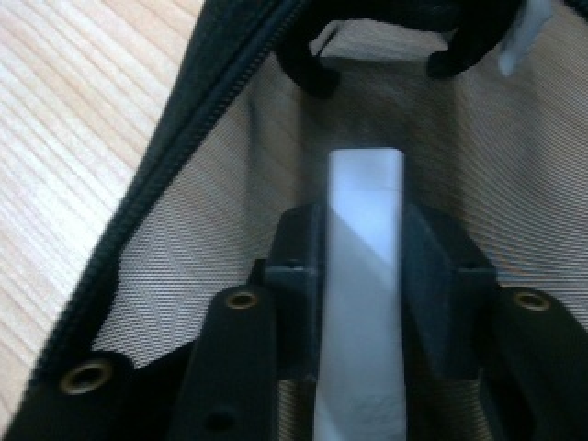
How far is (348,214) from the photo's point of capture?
0.095 meters

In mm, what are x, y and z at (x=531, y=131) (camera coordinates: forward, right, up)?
(125, 78, 29)

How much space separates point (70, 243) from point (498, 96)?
0.495ft

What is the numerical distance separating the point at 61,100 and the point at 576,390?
16.8 centimetres

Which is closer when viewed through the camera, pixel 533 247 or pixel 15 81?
pixel 533 247

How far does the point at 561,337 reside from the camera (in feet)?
0.190

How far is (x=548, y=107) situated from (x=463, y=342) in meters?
0.095

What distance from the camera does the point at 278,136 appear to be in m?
0.135

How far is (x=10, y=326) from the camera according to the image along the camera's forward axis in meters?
0.136

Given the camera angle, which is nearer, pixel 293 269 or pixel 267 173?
pixel 293 269

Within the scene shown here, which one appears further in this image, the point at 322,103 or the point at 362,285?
the point at 322,103

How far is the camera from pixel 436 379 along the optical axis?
0.375 ft

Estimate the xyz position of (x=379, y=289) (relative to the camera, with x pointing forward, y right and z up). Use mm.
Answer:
(91, 20, -16)

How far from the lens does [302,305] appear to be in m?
0.076

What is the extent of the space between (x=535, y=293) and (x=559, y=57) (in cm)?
10.1

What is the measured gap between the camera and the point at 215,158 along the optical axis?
5.38 inches

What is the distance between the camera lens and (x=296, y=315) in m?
0.076
